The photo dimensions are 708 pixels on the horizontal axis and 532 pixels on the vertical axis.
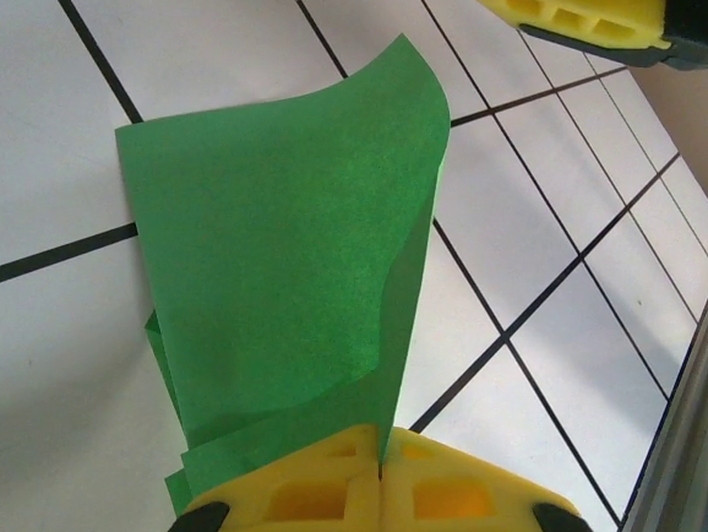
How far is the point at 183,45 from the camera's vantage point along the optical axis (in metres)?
0.17

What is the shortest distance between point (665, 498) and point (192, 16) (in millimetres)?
310

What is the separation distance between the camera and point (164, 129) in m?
0.16

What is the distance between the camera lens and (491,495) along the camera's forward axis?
6.6 cm

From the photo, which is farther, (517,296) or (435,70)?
(435,70)

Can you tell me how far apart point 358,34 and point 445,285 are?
0.428ft

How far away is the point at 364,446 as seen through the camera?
3.16 inches

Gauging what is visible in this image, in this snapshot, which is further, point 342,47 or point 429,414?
point 342,47

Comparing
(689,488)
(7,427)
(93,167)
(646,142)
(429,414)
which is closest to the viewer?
(7,427)

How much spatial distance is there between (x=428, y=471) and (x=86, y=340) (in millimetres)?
94

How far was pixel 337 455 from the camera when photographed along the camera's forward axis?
78 mm

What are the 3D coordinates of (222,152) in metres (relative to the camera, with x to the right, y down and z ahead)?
(-0.042, -0.036, 0.157)

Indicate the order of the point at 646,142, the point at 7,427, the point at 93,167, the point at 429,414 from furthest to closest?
the point at 646,142 > the point at 429,414 > the point at 93,167 > the point at 7,427

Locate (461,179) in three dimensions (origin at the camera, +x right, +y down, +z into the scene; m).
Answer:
(0.053, -0.043, 0.240)

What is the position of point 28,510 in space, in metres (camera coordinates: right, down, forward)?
(-0.070, 0.052, 0.103)

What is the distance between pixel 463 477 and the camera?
7.0 cm

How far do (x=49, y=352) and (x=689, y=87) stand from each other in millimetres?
598

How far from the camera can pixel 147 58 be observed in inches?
6.45

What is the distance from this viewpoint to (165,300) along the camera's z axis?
0.433 feet

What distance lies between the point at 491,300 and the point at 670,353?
16.8 cm

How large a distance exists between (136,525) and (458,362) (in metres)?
0.12

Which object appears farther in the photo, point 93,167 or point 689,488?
point 689,488

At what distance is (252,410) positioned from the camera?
0.374 feet
